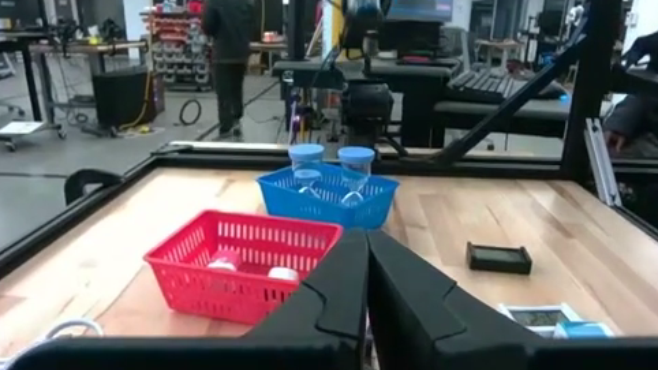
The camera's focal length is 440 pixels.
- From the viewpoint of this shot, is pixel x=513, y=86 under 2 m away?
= Yes
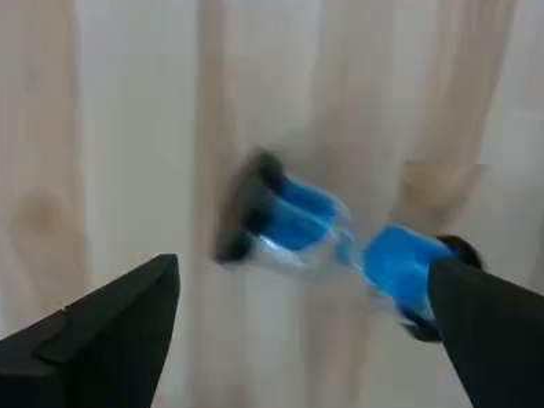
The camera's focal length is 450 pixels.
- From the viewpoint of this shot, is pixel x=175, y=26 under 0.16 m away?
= No
